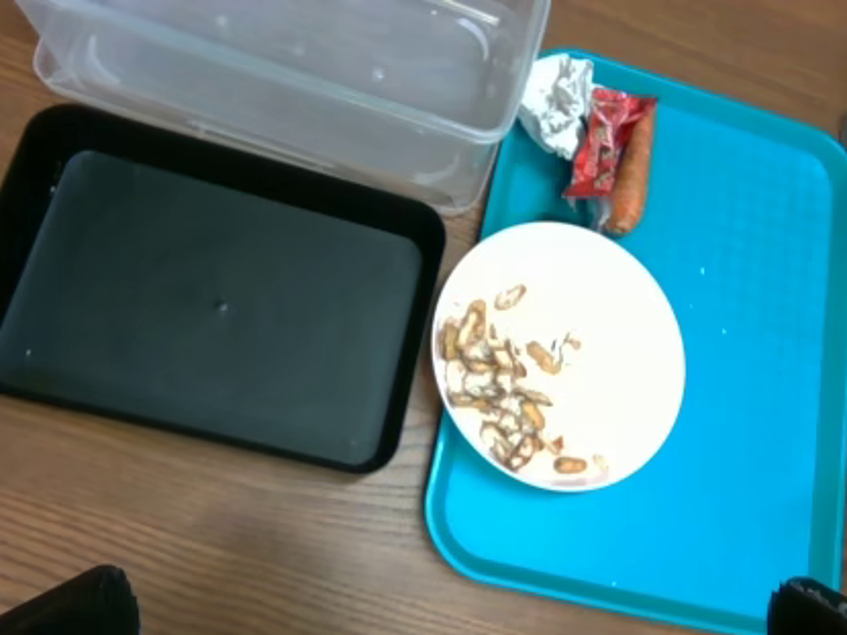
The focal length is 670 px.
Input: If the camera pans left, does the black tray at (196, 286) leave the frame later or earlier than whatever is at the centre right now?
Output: Later.
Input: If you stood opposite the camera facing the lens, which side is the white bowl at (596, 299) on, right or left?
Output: Left.
